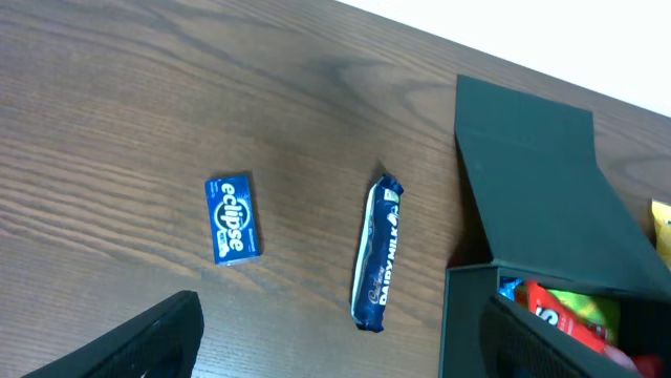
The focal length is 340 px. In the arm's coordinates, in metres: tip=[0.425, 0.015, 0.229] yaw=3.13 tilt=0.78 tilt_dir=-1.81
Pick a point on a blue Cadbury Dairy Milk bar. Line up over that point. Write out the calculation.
Blue Cadbury Dairy Milk bar: at (379, 245)
Where the gripper would land: (279, 298)
Gap right in the image ~ 0.089 m
Gap up in the image ~ 0.050 m
Image right, in the arm's axes = (cos(yaw), sin(yaw)) = (cos(3.13), sin(3.13)) = (-1.000, 0.012)
Image up, in the arm's axes = (-sin(yaw), cos(yaw)) = (-0.012, -1.000)
Move = gap right * image right + gap up * image up = 0.089 * (-1.000, 0.012) + 0.050 * (-0.012, -1.000) = (-0.090, -0.049) m
Goal = tip + move = (0.425, 0.015) + (-0.090, -0.049) = (0.335, -0.034) m
Distance to move = sqrt((-0.090)**2 + (-0.049)**2) = 0.102 m
Lined up before the move (within 0.02 m)? 0.102 >= 0.02, so no
